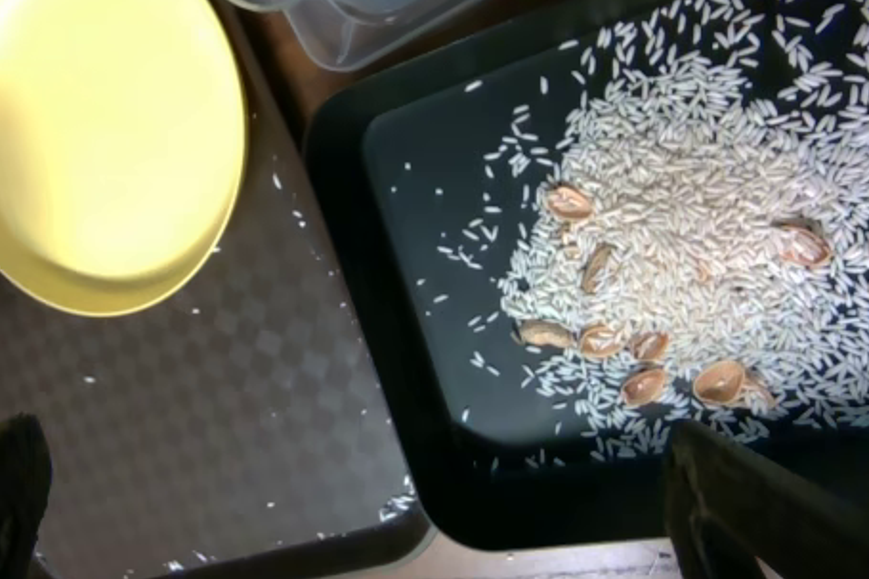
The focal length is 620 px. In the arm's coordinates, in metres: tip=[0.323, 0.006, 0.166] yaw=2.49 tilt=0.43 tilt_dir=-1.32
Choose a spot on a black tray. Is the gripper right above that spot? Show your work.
Black tray: pixel (403, 119)
Where the gripper would land: (489, 263)
Gap right in the picture ~ -0.037 m
Gap up in the picture ~ 0.059 m
Picture right, in the arm's axes = (cos(yaw), sin(yaw)) = (cos(2.49), sin(2.49)) = (-0.795, 0.606)
Picture up, in the arm's axes = (-sin(yaw), cos(yaw)) = (-0.606, -0.795)
Move = gap right * picture right + gap up * picture up = -0.037 * (-0.795, 0.606) + 0.059 * (-0.606, -0.795) = (-0.006, -0.069) m
New position = tip + move = (0.323, 0.006) + (-0.006, -0.069) = (0.317, -0.063) m
Distance to move = sqrt((-0.006)**2 + (-0.069)**2) = 0.069 m
Lined up (within 0.02 m)? 0.069 >= 0.02, so no
